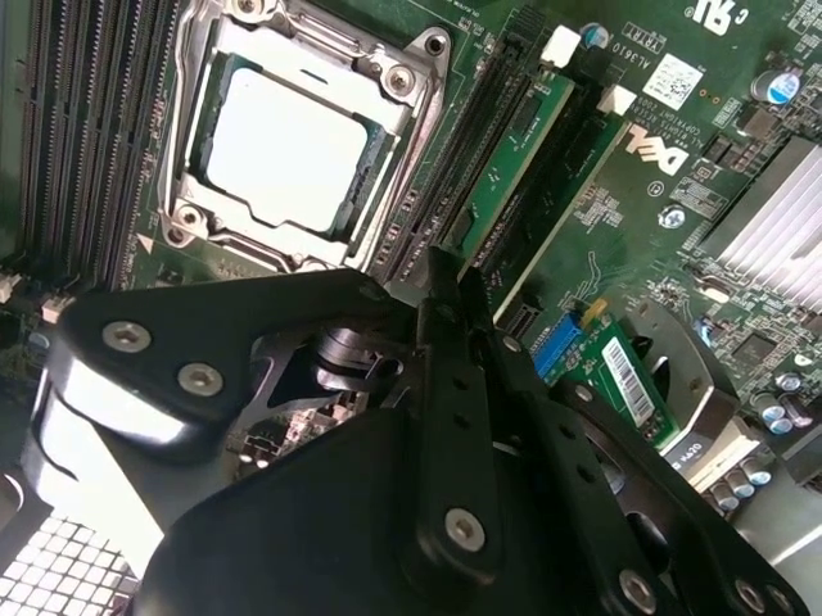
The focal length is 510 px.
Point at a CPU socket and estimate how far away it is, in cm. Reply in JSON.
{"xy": [303, 122], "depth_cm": 15.3}
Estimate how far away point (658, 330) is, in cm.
14.6
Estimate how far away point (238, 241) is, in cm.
17.7
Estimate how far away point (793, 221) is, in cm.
15.2
